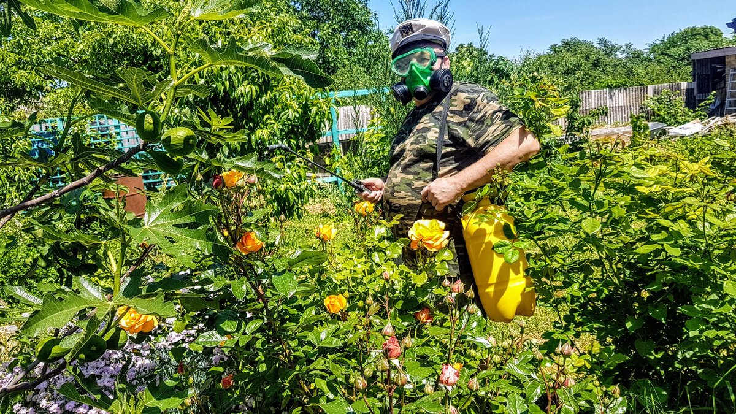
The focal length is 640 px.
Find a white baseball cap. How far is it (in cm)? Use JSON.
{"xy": [419, 34], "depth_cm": 259.5}
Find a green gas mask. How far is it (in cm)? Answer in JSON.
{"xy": [419, 75], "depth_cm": 252.8}
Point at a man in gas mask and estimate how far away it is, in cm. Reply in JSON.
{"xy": [457, 149], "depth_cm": 241.2}
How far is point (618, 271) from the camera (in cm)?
184.5
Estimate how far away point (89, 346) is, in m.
1.239
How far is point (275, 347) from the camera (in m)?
1.740
